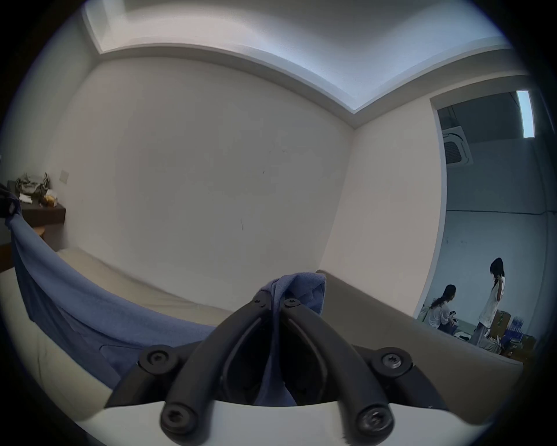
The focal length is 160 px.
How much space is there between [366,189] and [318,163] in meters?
0.430

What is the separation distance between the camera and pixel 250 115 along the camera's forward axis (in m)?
1.046

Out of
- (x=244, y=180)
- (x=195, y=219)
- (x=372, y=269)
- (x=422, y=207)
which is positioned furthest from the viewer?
(x=244, y=180)

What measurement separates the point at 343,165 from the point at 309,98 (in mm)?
685

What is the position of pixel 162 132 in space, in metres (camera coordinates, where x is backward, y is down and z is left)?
(-0.859, -0.638, 0.818)

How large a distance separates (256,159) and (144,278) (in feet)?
3.831

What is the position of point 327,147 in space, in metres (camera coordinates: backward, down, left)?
(-1.256, -0.642, -0.413)

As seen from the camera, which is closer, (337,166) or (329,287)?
(329,287)

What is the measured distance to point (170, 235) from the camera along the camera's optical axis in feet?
3.059

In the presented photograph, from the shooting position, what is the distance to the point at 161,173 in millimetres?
888

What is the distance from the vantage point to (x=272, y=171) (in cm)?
112.3

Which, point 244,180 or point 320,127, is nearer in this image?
point 244,180

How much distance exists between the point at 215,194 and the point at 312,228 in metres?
0.735

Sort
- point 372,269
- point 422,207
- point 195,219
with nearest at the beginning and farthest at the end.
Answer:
1. point 422,207
2. point 372,269
3. point 195,219

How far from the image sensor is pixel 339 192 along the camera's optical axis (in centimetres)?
130.6

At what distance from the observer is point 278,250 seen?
3.833ft

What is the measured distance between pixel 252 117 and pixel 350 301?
138.4 centimetres

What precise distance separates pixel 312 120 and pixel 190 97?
3.298 ft

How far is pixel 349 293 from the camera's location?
838 millimetres

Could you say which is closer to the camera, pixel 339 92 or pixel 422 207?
pixel 422 207

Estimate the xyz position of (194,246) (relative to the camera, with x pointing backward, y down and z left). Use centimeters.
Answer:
(-98.6, 15.4, 55.5)

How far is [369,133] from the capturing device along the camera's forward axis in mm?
1131

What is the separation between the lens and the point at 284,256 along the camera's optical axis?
118.2 cm
